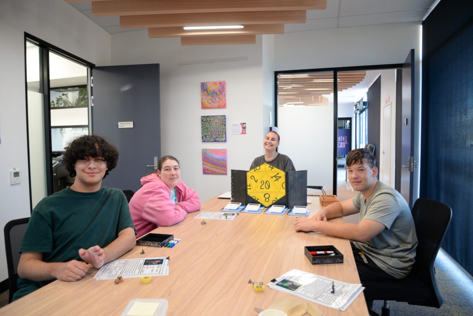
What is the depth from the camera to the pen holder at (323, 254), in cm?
145.0
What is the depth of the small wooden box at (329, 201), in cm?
273.4
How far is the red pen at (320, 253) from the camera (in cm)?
150.2
